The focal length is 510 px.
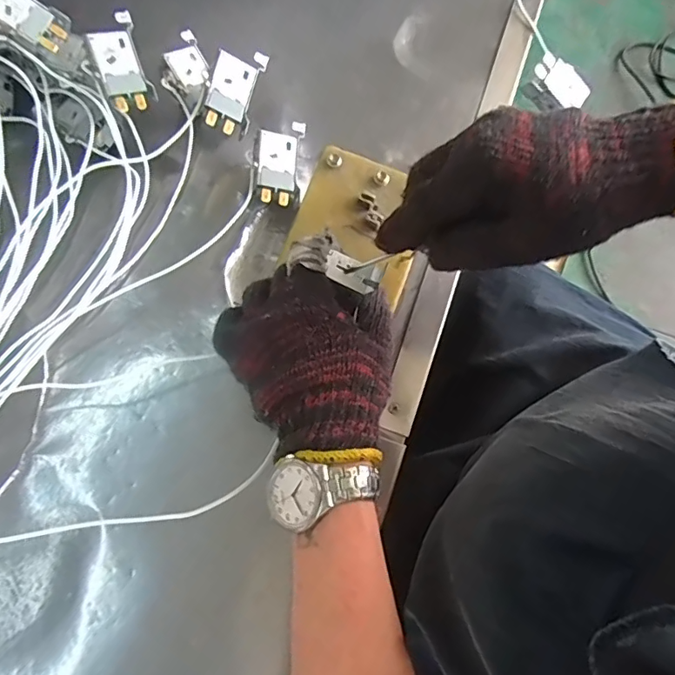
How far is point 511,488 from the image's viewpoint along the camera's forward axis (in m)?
0.301

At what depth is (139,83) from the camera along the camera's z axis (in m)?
0.381

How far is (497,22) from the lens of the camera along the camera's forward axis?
462 mm

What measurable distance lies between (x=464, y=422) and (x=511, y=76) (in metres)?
0.316

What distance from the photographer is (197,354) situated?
381 millimetres

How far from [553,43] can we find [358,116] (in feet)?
4.096

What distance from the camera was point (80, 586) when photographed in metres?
0.341

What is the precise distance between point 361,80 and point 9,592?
1.565ft

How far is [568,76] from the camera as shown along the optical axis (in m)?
0.450

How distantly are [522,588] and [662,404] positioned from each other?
0.477 ft

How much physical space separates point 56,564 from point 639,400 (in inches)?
15.90

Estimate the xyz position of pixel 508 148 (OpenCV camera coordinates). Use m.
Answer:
(0.083, -0.092, 0.247)

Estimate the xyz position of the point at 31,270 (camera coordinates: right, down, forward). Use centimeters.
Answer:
(-23.1, -5.1, 38.3)

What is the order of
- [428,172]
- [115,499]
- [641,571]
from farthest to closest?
1. [115,499]
2. [428,172]
3. [641,571]

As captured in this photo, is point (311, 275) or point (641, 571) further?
point (311, 275)

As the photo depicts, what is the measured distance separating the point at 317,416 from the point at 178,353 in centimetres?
14.6

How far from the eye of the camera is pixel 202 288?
39.4 cm

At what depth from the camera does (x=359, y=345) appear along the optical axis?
30.5 centimetres

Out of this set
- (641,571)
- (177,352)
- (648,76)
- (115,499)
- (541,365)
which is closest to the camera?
(641,571)

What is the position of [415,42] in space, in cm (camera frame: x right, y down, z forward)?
(7.0, -26.4, 45.3)

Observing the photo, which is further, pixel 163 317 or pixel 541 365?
pixel 541 365

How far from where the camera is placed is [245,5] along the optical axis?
46.7 centimetres

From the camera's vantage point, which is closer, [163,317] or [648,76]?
[163,317]
